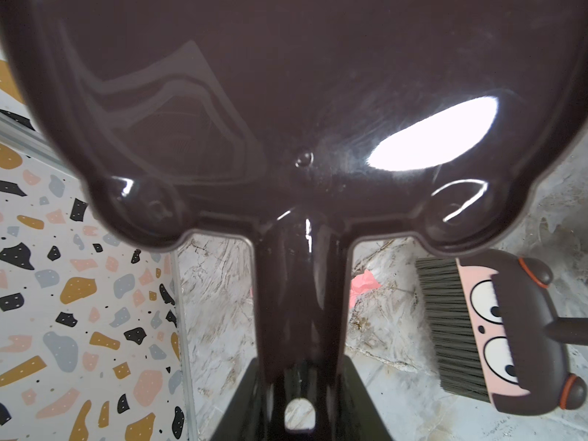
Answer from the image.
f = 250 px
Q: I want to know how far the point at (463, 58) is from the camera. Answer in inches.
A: 2.5
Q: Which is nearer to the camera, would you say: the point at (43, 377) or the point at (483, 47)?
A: point at (483, 47)
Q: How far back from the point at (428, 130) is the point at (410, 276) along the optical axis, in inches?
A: 11.6
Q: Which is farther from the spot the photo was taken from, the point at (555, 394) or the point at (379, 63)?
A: point at (555, 394)
